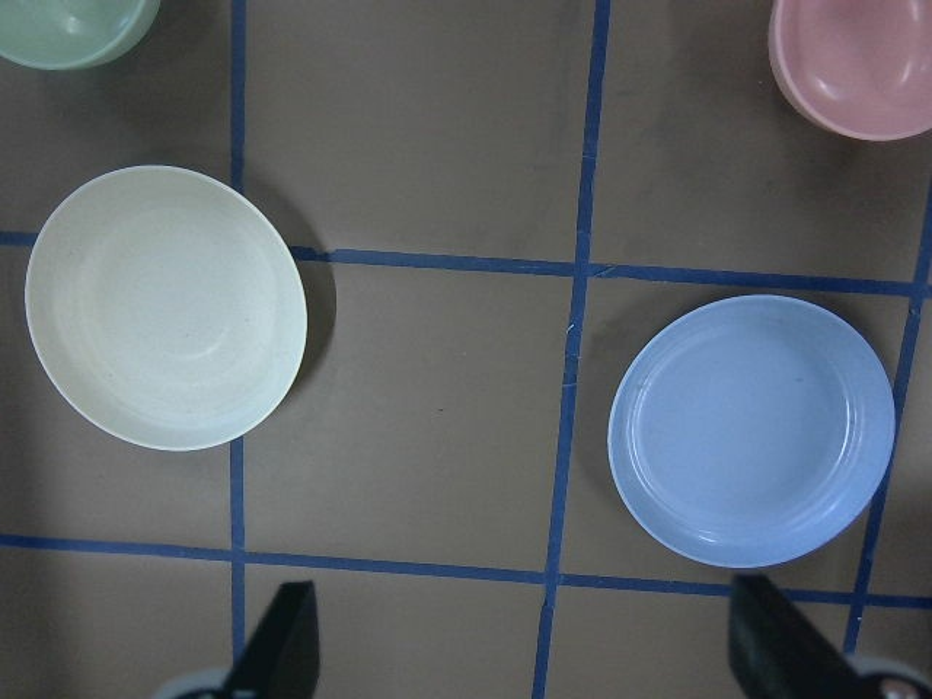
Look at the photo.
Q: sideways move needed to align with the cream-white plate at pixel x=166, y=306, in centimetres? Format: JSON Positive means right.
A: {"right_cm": -23.3}
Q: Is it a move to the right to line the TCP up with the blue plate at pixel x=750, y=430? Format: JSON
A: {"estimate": true}
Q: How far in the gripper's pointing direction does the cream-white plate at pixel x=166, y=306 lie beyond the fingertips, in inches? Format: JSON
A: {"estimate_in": 13.4}
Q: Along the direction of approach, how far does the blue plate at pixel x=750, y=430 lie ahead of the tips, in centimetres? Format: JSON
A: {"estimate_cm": 33.8}
